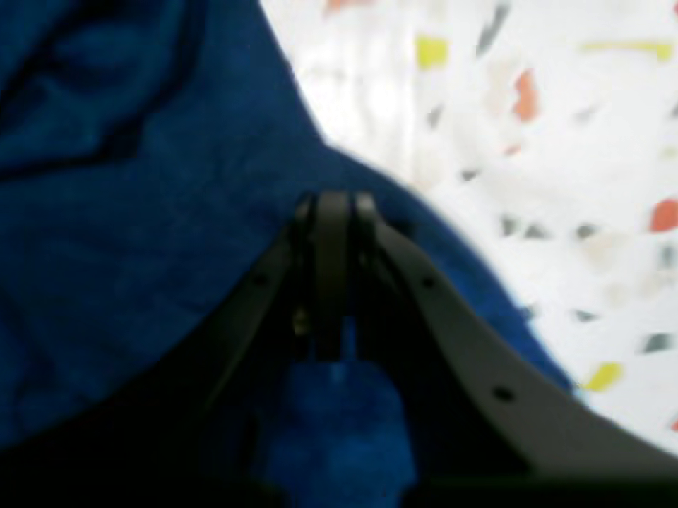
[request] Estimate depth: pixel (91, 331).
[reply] 12.9 centimeters.
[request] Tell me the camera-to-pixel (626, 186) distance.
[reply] 12.7 centimeters.
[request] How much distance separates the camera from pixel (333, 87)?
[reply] 12.0 centimeters.
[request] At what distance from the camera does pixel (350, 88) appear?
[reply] 12.0 centimeters.
